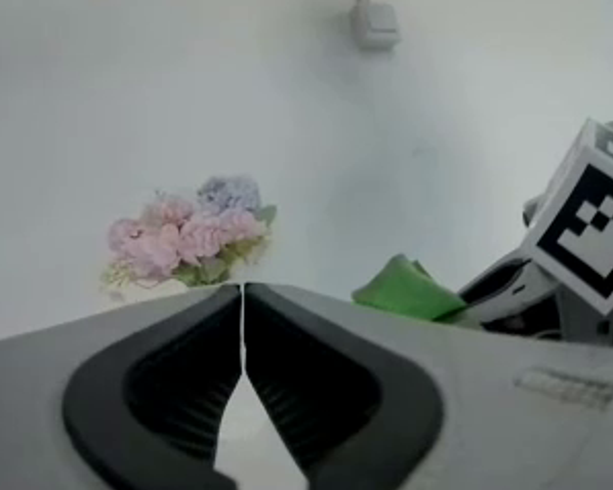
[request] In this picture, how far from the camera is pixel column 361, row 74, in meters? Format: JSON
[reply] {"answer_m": 0.545}
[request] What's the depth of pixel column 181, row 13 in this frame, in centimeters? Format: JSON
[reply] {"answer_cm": 40.7}
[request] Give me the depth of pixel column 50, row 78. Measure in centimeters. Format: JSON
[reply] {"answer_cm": 35.3}
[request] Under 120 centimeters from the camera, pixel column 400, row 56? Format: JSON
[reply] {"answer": true}
